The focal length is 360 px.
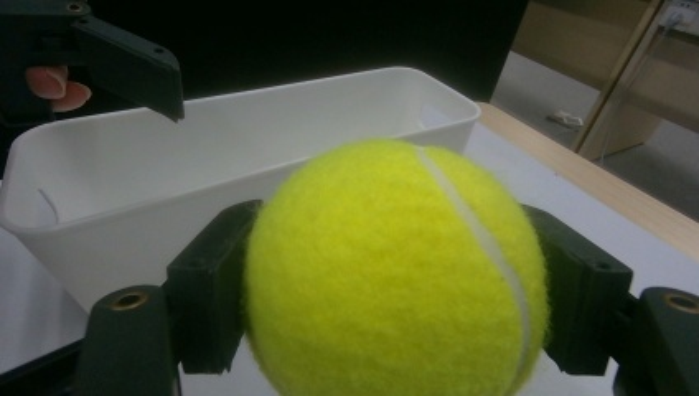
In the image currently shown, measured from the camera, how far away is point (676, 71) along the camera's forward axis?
1.241m

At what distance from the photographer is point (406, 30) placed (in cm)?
113.7

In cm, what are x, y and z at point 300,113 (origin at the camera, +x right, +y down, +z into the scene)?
(-3.7, -6.6, 27.9)

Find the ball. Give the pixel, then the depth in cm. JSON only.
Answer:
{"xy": [396, 268], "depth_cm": 4.9}

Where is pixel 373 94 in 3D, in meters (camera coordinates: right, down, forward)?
(0.021, -0.088, 0.306)

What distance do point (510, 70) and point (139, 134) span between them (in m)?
2.780

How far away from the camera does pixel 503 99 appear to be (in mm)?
2169

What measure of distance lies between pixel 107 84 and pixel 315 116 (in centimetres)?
16.8

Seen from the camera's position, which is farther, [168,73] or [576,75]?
[576,75]

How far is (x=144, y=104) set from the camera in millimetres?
136

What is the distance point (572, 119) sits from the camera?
1.964m

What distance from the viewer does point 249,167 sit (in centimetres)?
27.9

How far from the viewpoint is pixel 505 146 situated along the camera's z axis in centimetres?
41.0

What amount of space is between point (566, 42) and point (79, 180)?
1799mm

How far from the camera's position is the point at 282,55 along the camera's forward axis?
40.79 inches

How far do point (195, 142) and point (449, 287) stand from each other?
0.240 metres

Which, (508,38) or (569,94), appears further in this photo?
(569,94)

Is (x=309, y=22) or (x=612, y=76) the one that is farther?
(x=612, y=76)
